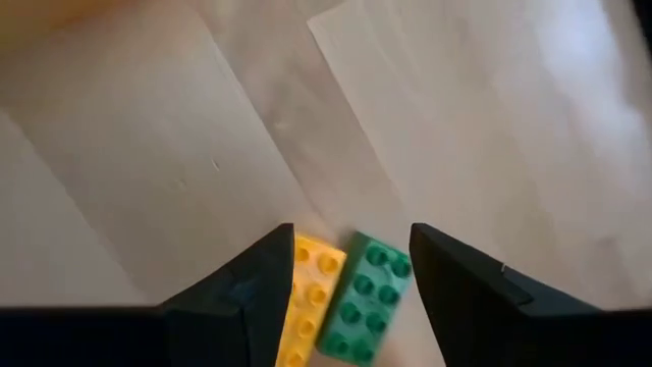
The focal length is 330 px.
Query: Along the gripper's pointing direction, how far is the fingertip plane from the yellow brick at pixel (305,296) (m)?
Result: 0.035 meters.
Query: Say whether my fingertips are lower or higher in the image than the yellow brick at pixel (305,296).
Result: Higher.
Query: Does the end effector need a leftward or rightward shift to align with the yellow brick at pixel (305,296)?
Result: Left.
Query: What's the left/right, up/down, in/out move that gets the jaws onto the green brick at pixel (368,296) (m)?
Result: Right 0.012 meters, then down 0.058 meters, then forward 0.043 meters.
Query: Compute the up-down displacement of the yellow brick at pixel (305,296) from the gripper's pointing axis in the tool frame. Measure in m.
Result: Down 0.051 meters.
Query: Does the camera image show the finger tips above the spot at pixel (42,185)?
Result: No.
